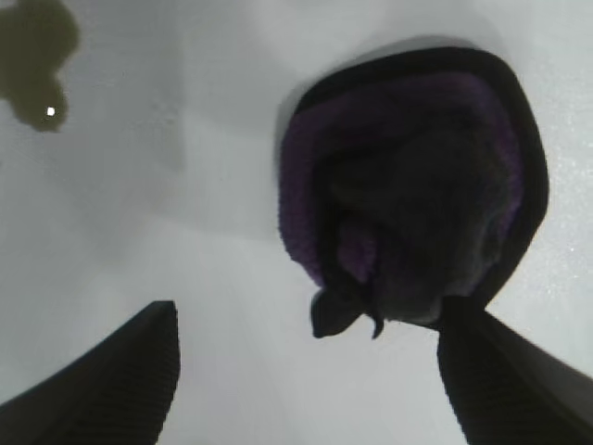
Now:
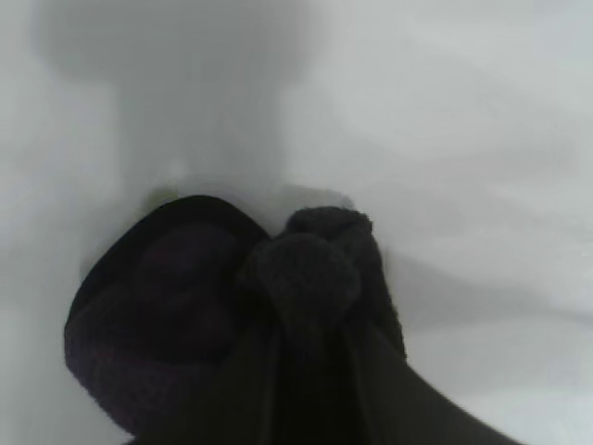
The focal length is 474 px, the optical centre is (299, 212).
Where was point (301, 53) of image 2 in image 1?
out of view
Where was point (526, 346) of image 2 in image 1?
[264, 68]
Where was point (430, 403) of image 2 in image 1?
on the gripper
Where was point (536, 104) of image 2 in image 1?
out of view
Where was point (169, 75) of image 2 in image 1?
out of view
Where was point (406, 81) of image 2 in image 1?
out of view
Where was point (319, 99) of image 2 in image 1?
out of view
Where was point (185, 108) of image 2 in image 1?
out of view
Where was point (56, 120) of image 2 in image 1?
out of view
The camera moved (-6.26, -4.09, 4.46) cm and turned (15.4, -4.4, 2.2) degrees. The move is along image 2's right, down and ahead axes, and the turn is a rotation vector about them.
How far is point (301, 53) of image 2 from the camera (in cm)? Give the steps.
Same point in image 1: out of view, so can't triangulate
Depth ~ 14.1 cm
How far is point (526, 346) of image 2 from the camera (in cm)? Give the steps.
Same point in image 1: (264, 68)
Lens distortion: small
Corrected for the turn = (264, 68) rotated by (-15.4, 4.4, -2.2) degrees = (299, 201)
Shift in x = 299 - 526 = -227 px
Pixels from centre = 299 - 299 = 0 px
Depth = (focal length * move right - pixels from centre * move ahead) / shift = (474 * (-6.26) - 0 * 4.46) / (-227) = (-2967.24 - 0) / (-227) = -2967.24 / (-227) = 13.1 cm
